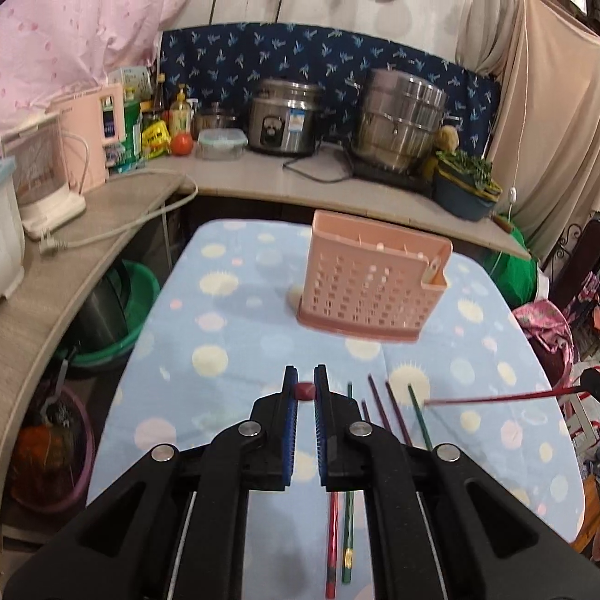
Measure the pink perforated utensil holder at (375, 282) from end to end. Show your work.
True size ≈ 16.0 cm
Edge pixels: (365, 338), (385, 223)
Apparent size = √((385 − 365)² + (338 − 223)²) = 117 px
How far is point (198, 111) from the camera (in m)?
0.90
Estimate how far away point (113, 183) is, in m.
0.52
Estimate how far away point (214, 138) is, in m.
0.72
